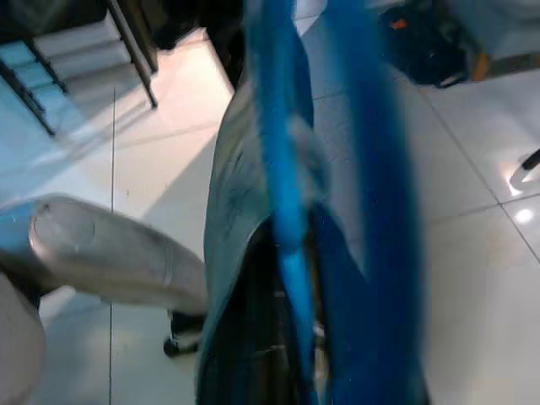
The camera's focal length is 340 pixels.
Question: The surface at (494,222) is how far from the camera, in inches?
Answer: About 35.2 inches

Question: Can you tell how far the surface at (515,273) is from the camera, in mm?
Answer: About 824 millimetres

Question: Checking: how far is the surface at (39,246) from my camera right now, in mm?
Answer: About 328 millimetres

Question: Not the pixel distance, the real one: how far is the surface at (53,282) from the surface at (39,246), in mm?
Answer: About 53 millimetres

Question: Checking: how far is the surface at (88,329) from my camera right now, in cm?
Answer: About 87.6 centimetres

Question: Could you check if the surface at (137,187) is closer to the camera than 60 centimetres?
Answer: No

